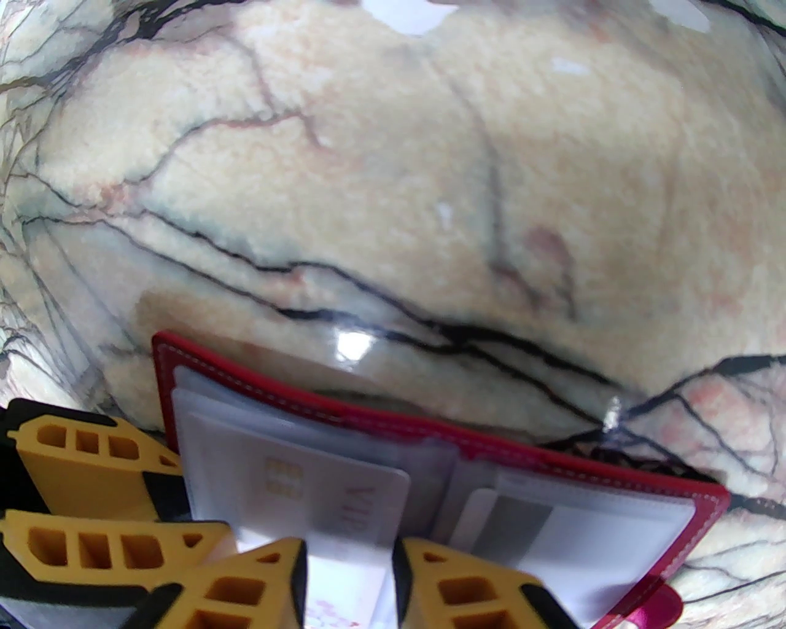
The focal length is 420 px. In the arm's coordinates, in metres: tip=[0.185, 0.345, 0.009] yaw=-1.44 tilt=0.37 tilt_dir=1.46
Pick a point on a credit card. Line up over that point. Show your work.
Credit card: pixel (331, 491)
Going straight down, the gripper lands at: (364, 522)
Offset right in the image ≈ -0.007 m
Offset up in the image ≈ 0.011 m
Image right, in the arm's axes = (cos(yaw), sin(yaw)) = (cos(-1.44), sin(-1.44)) = (0.130, -0.991)
Image up, in the arm's axes = (-sin(yaw), cos(yaw)) = (0.991, 0.130)
Move = offset right × image right + offset up × image up = -0.007 × (0.130, -0.991) + 0.011 × (0.991, 0.130) = (0.010, 0.008) m
New position = tip + move = (0.185, 0.345) + (0.010, 0.008) = (0.195, 0.353) m
Distance to move = √(0.010² + 0.008²) = 0.013 m
Lined up before the move (within 0.02 m)? 0.013 < 0.02, so yes
